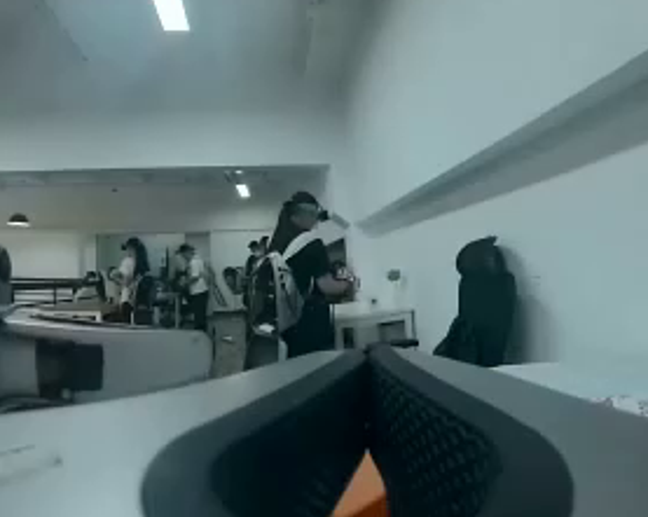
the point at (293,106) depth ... 3.413m
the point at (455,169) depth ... 1.450m
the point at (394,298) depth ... 2.579m
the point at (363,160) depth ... 2.805m
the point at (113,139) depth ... 3.124m
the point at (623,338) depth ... 0.824m
